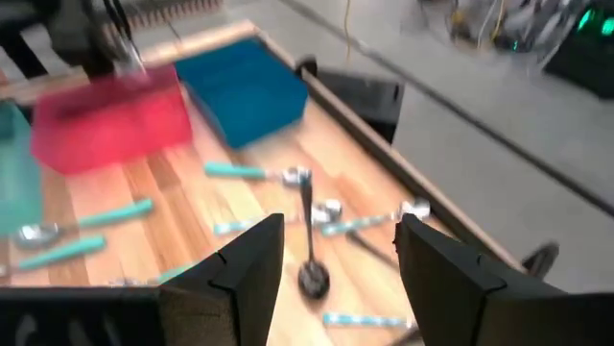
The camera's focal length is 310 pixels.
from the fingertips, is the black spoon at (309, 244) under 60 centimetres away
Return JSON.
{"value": true}
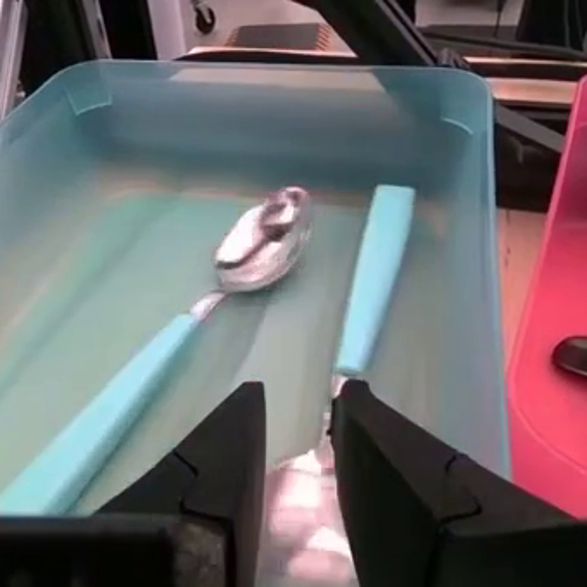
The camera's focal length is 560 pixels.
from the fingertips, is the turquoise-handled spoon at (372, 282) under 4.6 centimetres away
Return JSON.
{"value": false}
